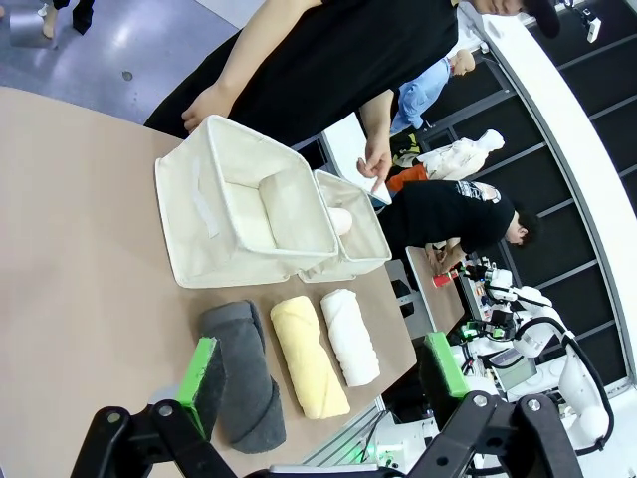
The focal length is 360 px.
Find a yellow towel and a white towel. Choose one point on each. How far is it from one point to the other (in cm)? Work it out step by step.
Yellow towel: pixel (321, 397), depth ≈ 56.3 cm
White towel: pixel (350, 339), depth ≈ 73.5 cm
Gap in the image plane ≈ 8.4 cm
Depth gap = 73.5 - 56.3 = 17.2 cm
Straight-line distance = √(gap in the image plane² + depth gap²) = √(8.4² + 17.2²) = 19.1 cm
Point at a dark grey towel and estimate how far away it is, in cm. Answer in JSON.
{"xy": [251, 415], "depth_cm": 41.8}
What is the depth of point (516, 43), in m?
4.35
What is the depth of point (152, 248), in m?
0.47
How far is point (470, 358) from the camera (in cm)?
205.8
